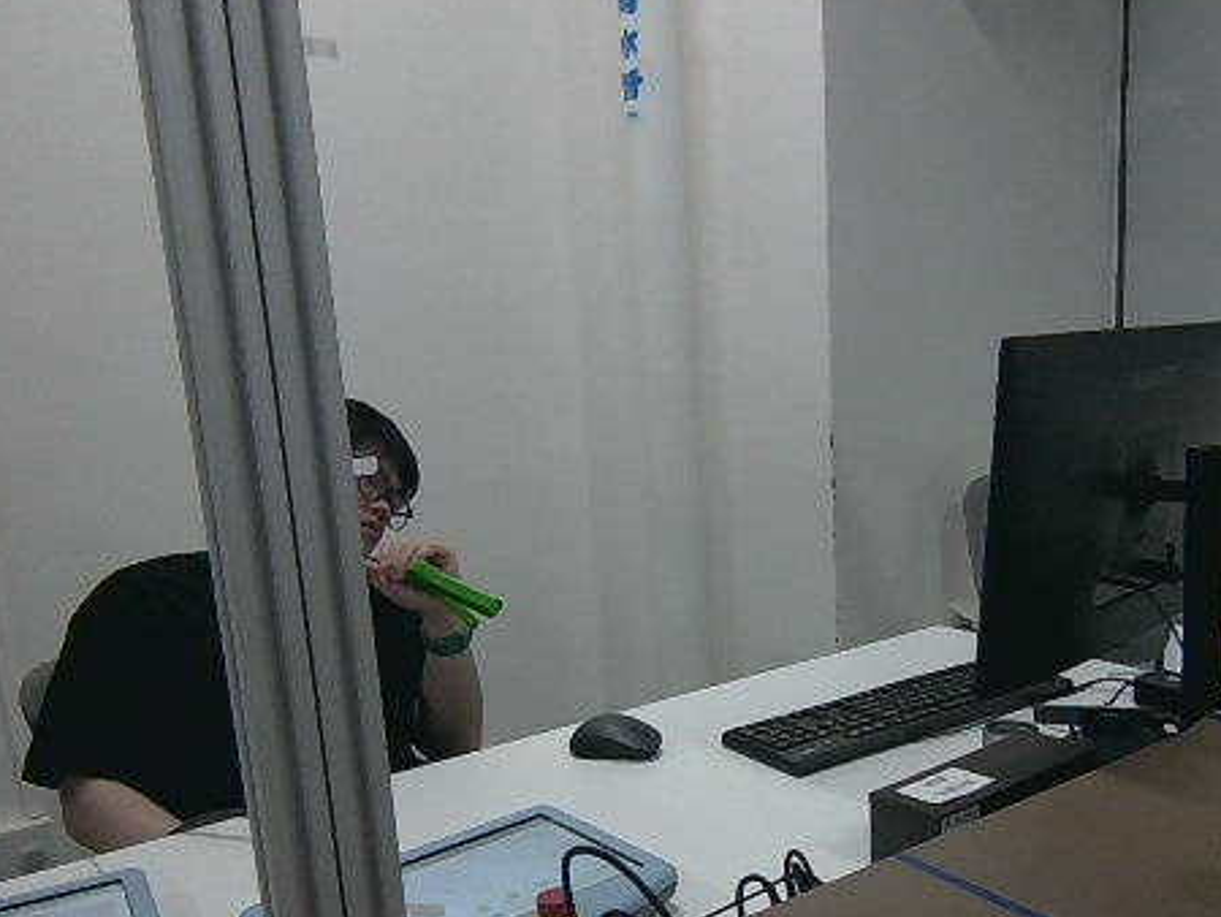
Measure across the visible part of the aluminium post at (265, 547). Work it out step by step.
Real span ≈ 6.2 cm
Opposite edges: (213, 554), (356, 536)
Span in the image = sqrt((356 - 213)^2 + (554 - 536)^2) = 144 px
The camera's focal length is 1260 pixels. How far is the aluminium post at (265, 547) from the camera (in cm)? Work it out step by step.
Depth = focal length * real span / span in the image = 1260 * 6.2 / 144 = 54.2 cm
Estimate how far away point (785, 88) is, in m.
2.401
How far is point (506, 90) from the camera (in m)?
2.608
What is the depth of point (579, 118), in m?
2.726
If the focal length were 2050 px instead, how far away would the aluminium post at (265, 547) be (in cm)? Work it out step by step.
Depth = focal length * real span / span in the image = 2050 * 6.2 / 144 = 88.3 cm
